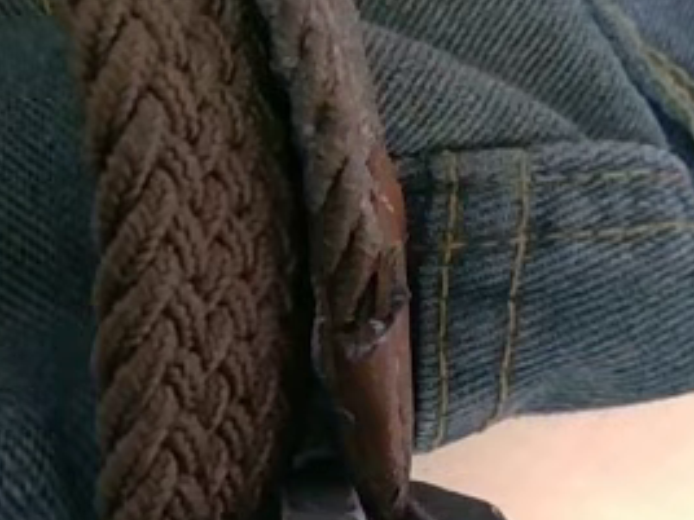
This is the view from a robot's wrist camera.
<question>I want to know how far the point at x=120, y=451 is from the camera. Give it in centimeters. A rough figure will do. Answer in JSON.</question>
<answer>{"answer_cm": 8}</answer>
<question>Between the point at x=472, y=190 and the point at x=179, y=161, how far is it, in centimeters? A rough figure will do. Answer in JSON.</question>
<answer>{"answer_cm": 4}</answer>
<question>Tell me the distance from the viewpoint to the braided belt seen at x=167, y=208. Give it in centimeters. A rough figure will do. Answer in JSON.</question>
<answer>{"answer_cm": 8}</answer>
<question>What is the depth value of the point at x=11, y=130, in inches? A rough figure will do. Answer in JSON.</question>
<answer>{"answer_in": 3}</answer>
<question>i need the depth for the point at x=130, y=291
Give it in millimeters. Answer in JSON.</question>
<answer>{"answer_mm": 76}</answer>
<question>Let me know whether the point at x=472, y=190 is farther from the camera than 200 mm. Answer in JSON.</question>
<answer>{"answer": false}</answer>
